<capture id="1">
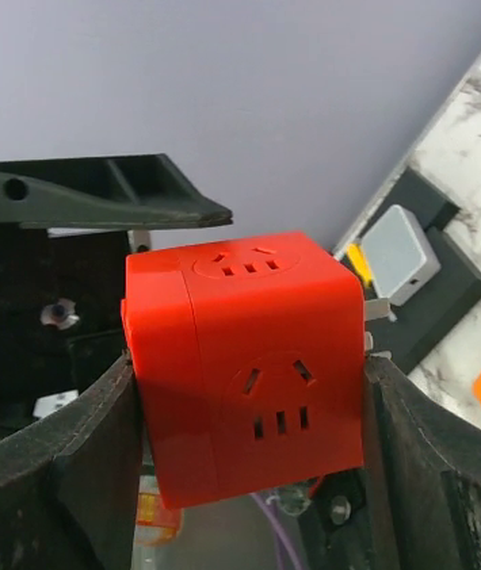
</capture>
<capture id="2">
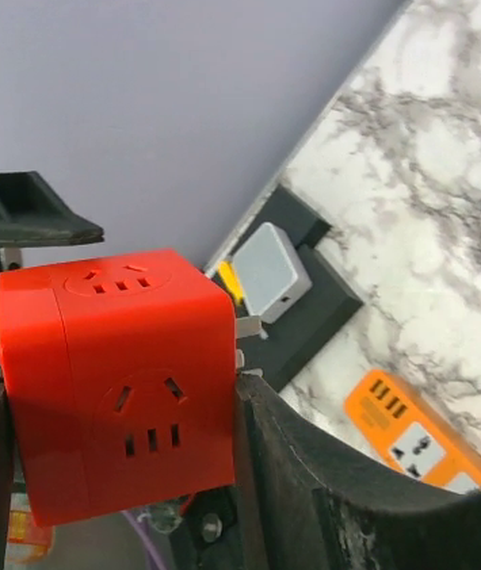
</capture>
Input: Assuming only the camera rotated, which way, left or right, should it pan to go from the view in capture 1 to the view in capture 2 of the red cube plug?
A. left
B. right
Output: B. right
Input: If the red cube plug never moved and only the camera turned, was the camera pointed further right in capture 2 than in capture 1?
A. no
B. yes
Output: B. yes
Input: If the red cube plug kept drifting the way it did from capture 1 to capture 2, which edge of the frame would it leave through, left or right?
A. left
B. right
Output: A. left
